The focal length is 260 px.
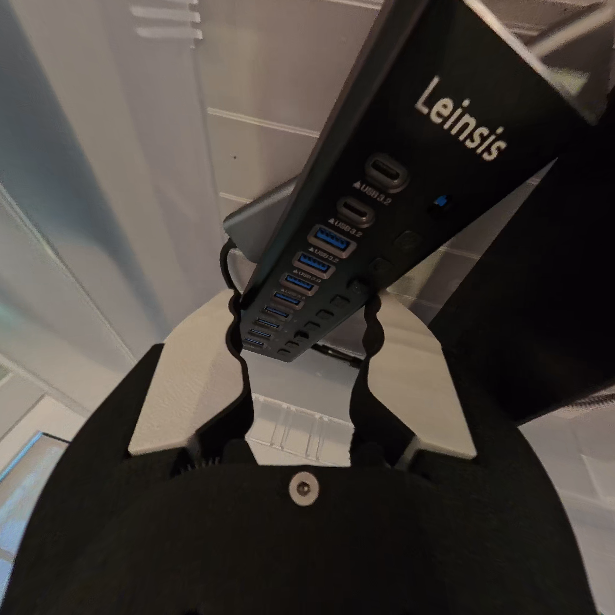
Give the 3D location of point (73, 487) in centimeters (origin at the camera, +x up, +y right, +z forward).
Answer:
(-3.6, -4.7, 5.2)

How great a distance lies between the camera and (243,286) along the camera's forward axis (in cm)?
17.6

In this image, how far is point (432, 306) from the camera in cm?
14.6

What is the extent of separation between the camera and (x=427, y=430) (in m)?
0.064

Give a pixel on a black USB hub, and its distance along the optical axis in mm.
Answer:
[382, 200], 78 mm

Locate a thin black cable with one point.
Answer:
(225, 266)

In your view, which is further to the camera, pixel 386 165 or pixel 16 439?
pixel 16 439

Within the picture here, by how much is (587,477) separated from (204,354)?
253mm

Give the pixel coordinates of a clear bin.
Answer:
(293, 429)

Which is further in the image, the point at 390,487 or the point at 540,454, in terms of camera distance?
the point at 540,454

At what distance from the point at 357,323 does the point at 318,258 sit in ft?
0.286

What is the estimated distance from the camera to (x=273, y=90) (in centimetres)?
9.4

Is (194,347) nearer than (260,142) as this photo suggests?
Yes

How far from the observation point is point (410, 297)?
0.147 metres

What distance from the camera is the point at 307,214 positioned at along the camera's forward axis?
0.085 metres

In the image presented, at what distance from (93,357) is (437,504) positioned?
1.536 feet

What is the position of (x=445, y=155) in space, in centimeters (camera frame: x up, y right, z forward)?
(3.9, 3.5, 6.6)

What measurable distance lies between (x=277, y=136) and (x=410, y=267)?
7.5 cm

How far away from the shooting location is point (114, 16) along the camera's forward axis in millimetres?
92

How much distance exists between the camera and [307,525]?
4.5 centimetres
